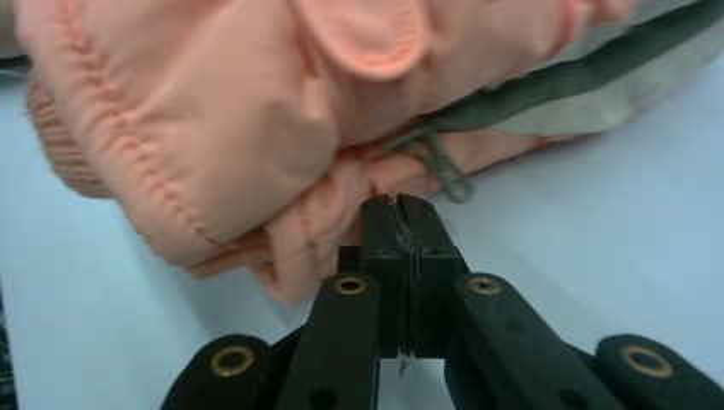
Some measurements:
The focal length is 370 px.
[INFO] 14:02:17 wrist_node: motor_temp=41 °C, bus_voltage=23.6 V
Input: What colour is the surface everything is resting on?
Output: The surface is a pale bluish white.
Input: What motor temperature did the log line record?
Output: The log line recorded a motor temperature of 41 °C.
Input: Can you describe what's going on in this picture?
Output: A folded or bunched-up peach-pink garment with a green zip lies on a pale surface. A black gripper with its jaws together reaches in from the bottom of the view, close to the fabric.
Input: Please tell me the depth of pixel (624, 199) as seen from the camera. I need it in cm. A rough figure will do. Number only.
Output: 13
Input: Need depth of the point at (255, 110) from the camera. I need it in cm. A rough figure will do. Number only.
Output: 9
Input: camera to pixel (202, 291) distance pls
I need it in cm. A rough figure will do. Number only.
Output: 14
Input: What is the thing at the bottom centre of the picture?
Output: A robot gripper, jaws closed
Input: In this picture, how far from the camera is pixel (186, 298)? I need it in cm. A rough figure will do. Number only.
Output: 14
